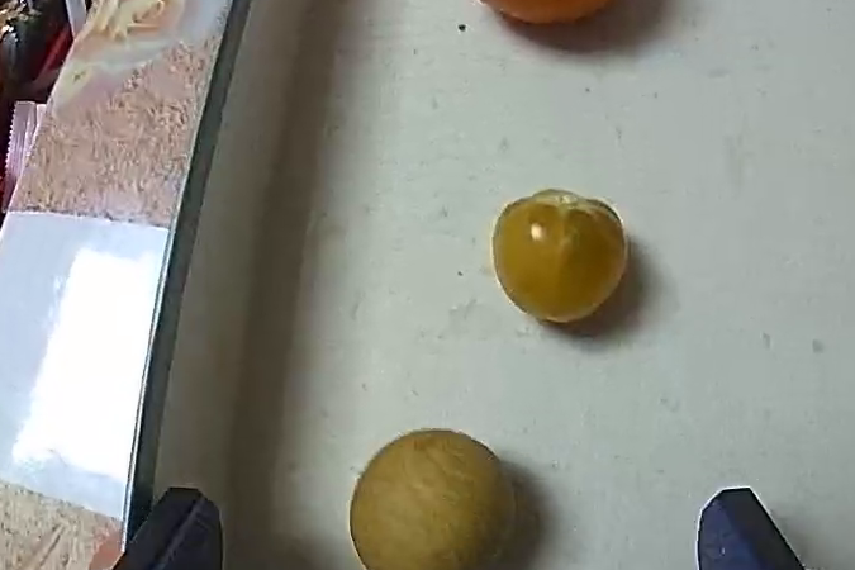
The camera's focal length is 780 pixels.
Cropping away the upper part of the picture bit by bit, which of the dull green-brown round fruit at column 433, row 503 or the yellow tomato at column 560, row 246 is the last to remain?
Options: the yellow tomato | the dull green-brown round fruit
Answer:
the dull green-brown round fruit
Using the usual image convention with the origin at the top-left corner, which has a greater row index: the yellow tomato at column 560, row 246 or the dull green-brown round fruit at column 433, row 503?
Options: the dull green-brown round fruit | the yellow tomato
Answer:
the dull green-brown round fruit
